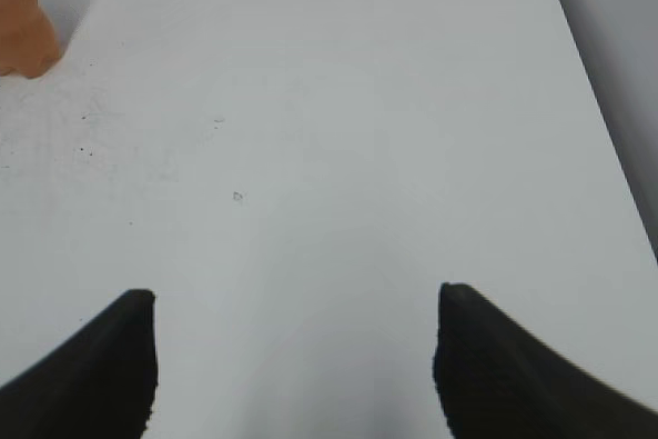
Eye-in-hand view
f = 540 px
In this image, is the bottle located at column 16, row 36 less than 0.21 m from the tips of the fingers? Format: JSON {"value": false}
